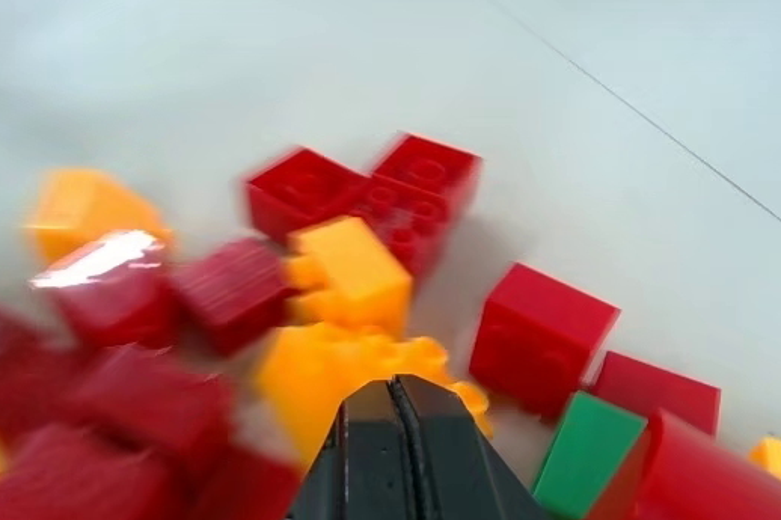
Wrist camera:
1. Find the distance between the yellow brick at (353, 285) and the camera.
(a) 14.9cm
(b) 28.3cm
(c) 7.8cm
(a) 14.9cm
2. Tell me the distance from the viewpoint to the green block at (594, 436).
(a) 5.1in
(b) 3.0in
(a) 5.1in
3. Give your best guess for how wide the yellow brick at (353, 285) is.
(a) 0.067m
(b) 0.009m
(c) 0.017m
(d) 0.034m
(d) 0.034m
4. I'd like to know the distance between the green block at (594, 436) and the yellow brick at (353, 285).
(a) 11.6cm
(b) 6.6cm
(b) 6.6cm
